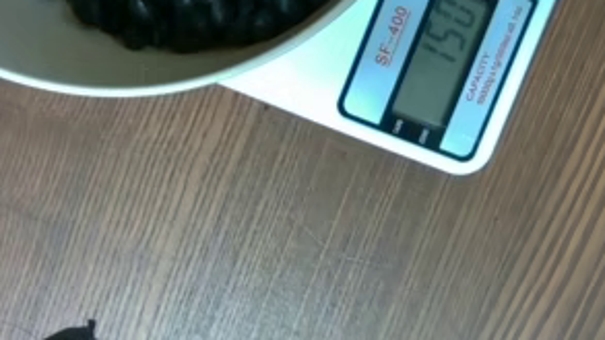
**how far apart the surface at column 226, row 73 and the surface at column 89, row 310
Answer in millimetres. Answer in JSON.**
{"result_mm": 166}

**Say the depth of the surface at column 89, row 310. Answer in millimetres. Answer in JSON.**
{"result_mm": 298}

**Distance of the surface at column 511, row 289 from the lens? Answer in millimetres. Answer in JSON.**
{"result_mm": 273}

